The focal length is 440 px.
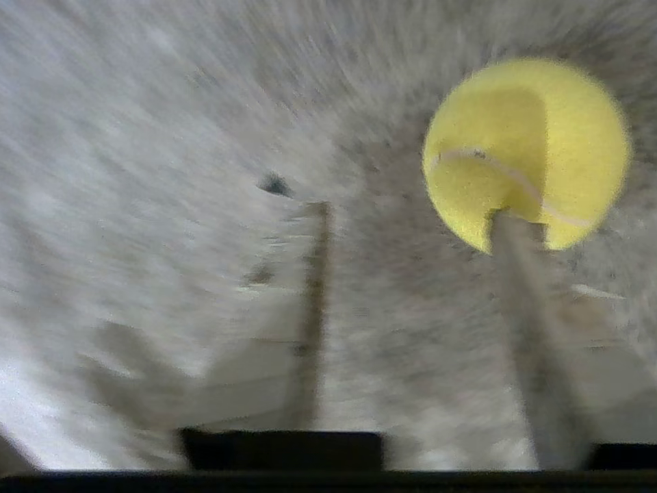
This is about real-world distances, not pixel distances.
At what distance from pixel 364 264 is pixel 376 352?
6.2 cm

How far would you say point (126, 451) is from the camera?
1.667ft

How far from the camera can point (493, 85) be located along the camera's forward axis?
13.1cm

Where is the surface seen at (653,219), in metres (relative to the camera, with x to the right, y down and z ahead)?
(0.131, -0.011, 0.165)

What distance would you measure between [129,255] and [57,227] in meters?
0.07

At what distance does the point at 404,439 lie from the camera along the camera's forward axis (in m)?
0.29

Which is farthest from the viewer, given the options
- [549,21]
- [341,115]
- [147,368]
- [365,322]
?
[147,368]

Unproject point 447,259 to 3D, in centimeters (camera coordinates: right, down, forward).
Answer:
(6.0, 0.7, 21.6)

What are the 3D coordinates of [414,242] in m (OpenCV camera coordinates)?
(0.044, -0.002, 0.221)

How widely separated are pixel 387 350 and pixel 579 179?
165 millimetres

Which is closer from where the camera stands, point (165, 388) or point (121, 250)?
point (121, 250)

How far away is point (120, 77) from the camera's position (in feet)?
0.87

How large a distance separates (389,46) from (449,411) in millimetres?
205

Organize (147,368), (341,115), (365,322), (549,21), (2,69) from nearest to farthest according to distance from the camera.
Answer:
(549,21) < (341,115) < (365,322) < (2,69) < (147,368)

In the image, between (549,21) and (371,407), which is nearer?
(549,21)

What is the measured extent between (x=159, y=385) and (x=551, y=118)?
1.281 ft

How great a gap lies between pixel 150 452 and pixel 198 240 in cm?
30.7

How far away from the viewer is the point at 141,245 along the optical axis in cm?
32.7

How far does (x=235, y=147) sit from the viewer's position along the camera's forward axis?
24.8 centimetres

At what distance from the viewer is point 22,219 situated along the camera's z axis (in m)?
0.39

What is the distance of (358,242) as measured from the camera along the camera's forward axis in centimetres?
23.7

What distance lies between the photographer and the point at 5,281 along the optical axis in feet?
1.48

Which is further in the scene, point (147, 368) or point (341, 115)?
point (147, 368)
